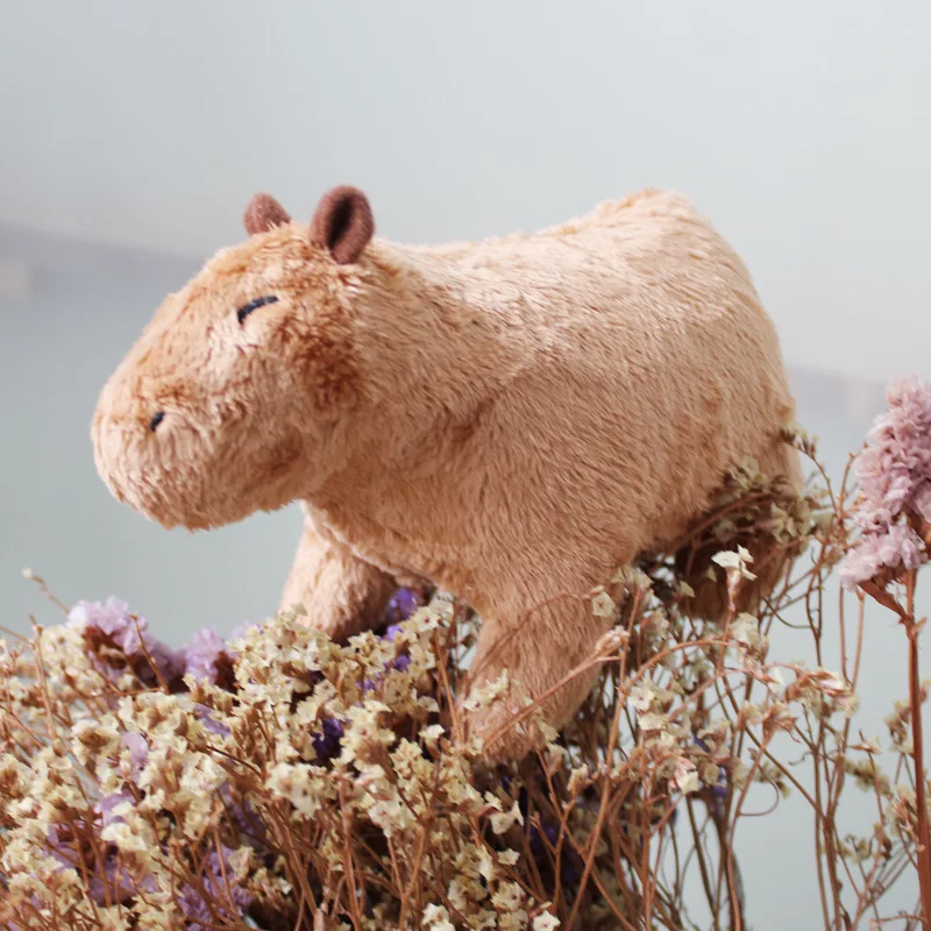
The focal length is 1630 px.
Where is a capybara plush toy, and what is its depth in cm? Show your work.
Position in the image: (459, 414)
Endpoints: (98, 414), (790, 414)
Apparent size = 790 - 98 = 692 px
Physical size ≈ 17.5 cm
Distance from the camera = focal length * physical size / apparent size = 1630 * 17.5 / 692 = 41.2 cm
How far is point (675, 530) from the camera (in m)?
0.443
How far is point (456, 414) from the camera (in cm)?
40.4
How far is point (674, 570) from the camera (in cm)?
46.5
